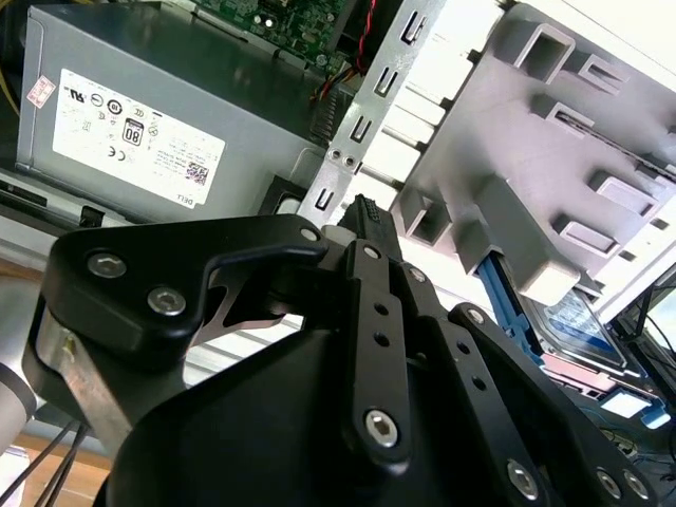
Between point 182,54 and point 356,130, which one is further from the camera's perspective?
point 182,54

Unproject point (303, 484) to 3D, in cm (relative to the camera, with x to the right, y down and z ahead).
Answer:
(-0.5, 3.3, 5.8)

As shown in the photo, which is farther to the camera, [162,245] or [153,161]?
[153,161]

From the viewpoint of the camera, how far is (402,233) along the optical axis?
0.40 metres

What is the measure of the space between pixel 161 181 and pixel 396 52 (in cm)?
13.0

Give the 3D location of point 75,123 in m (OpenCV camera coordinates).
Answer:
(-0.125, -0.061, 0.198)

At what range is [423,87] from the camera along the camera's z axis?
329 mm

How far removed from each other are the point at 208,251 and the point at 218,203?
134mm

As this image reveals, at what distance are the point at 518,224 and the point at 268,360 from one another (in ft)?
0.87

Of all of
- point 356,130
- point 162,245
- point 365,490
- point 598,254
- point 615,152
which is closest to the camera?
point 365,490

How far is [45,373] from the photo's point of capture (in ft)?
0.27

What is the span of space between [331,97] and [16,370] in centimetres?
38.2

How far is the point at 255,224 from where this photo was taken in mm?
107

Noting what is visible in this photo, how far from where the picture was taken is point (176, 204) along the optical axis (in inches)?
8.60

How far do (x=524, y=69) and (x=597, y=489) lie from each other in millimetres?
310

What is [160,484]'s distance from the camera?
0.166 feet

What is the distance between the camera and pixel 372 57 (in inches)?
6.94

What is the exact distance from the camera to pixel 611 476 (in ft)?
0.25

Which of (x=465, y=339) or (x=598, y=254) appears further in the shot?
(x=598, y=254)

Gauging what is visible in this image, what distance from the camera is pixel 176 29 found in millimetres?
254

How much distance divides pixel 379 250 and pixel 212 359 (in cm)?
42.4

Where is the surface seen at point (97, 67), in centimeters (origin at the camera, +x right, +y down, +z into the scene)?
(-10.7, -8.2, 18.4)

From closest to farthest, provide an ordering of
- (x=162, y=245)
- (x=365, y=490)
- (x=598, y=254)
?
(x=365, y=490) < (x=162, y=245) < (x=598, y=254)
